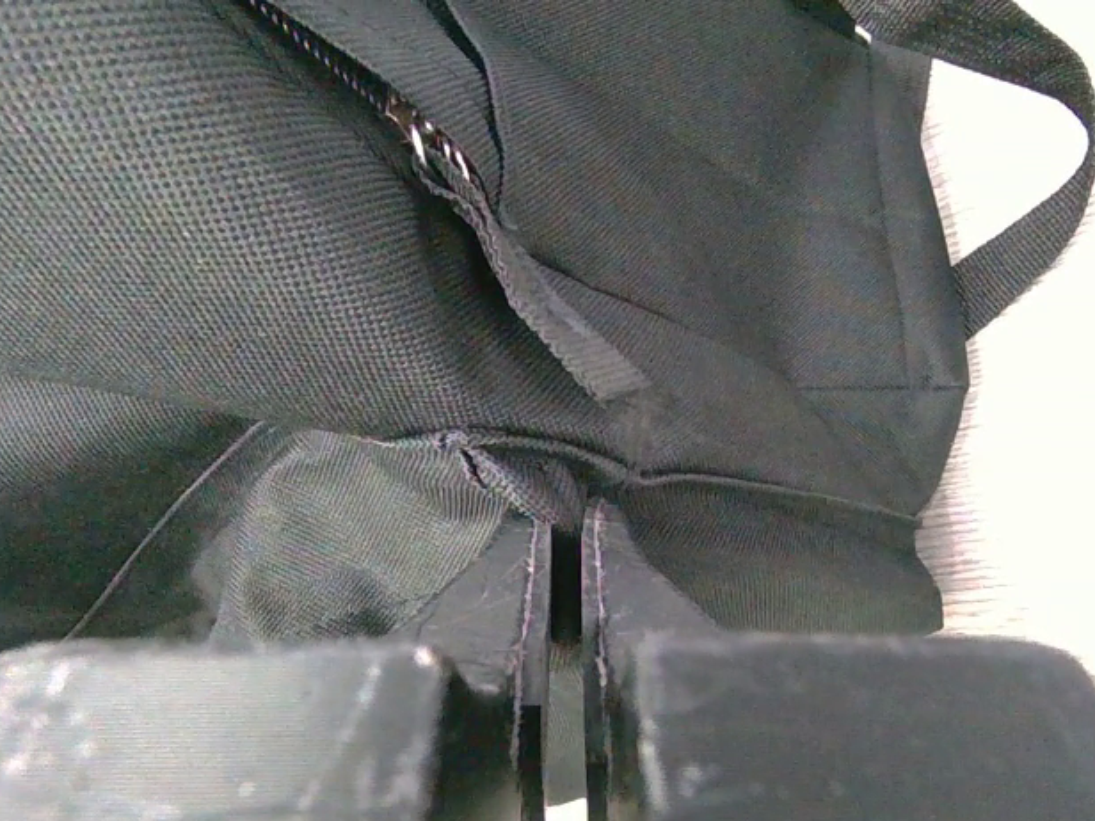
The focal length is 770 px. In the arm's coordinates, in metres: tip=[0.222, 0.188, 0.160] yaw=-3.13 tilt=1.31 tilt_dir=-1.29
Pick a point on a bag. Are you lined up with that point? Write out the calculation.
Bag: at (274, 269)
Where the gripper would land if it went straight down: (569, 515)
Gap right in the picture ≈ 0.011 m (measured in the arm's xy plane; from this camera angle, the point appears left of the landing spot)
Gap up in the picture ≈ 0.022 m
Picture right, in the arm's axes = (cos(yaw), sin(yaw)) = (cos(-3.13), sin(-3.13)) = (-1.000, -0.012)
Picture up, in the arm's axes = (-sin(yaw), cos(yaw)) = (0.012, -1.000)
Move = gap right * picture right + gap up * picture up = 0.011 * (-1.000, -0.012) + 0.022 * (0.012, -1.000) = (-0.011, -0.022) m
Goal = tip + move = (0.222, 0.188) + (-0.011, -0.022) = (0.211, 0.166) m
Length of the move = sqrt((-0.011)^2 + (-0.022)^2) = 0.025 m
Lined up (within 0.02 m)? 0.025 >= 0.02, so no
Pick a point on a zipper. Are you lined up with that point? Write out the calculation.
Zipper: at (399, 116)
Where the gripper would land if it went straight down: (569, 515)
Gap right in the picture ≈ 0.025 m (measured in the arm's xy plane; from this camera angle, the point appears left of the landing spot)
Gap up in the picture ≈ 0.046 m
Picture right, in the arm's axes = (cos(yaw), sin(yaw)) = (cos(-3.13), sin(-3.13)) = (-1.000, -0.012)
Picture up, in the arm's axes = (-sin(yaw), cos(yaw)) = (0.012, -1.000)
Move = gap right * picture right + gap up * picture up = 0.025 * (-1.000, -0.012) + 0.046 * (0.012, -1.000) = (-0.024, -0.046) m
Goal = tip + move = (0.222, 0.188) + (-0.024, -0.046) = (0.198, 0.142) m
Length of the move = sqrt((-0.024)^2 + (-0.046)^2) = 0.052 m
Lined up (within 0.02 m)? 0.052 >= 0.02, so no
